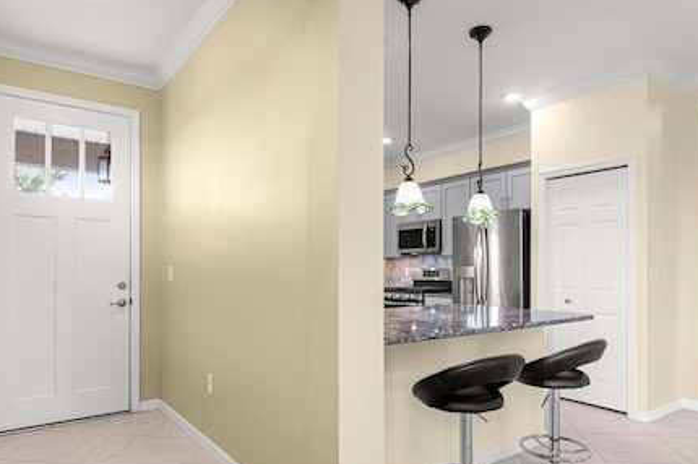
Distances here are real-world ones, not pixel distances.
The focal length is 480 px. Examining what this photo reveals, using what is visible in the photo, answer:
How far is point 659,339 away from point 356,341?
322 cm

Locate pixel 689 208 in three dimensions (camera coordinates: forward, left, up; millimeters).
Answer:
(3979, -2863, 191)

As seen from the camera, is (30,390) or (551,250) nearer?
(30,390)

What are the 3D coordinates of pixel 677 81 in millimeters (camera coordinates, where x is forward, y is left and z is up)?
(3993, -2728, 1236)

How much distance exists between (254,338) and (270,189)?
30.7 inches

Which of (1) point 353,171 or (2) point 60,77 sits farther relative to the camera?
(2) point 60,77

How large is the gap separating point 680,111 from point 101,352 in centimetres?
515

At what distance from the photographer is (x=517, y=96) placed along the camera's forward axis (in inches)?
175

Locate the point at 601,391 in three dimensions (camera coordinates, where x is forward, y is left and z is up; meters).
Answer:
(3.90, -2.13, -1.35)

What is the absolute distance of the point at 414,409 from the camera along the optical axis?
8.22 feet

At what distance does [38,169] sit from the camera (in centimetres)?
356

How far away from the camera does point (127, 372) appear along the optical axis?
12.4 feet

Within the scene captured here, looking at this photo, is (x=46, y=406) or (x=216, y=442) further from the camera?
(x=46, y=406)

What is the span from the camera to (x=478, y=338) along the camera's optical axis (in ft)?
9.29

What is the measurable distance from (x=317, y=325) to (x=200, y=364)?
1.66 metres

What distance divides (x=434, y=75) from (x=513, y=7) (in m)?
1.11

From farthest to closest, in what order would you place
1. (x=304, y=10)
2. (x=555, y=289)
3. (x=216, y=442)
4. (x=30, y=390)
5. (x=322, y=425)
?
(x=555, y=289) → (x=30, y=390) → (x=216, y=442) → (x=304, y=10) → (x=322, y=425)

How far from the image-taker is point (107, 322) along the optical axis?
3725 mm

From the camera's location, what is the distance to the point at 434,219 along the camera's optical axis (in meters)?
6.09

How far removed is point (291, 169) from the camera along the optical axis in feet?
7.24

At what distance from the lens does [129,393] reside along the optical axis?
3768 millimetres

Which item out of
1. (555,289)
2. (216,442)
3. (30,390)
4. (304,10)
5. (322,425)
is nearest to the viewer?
(322,425)

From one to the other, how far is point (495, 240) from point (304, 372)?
3.15 meters
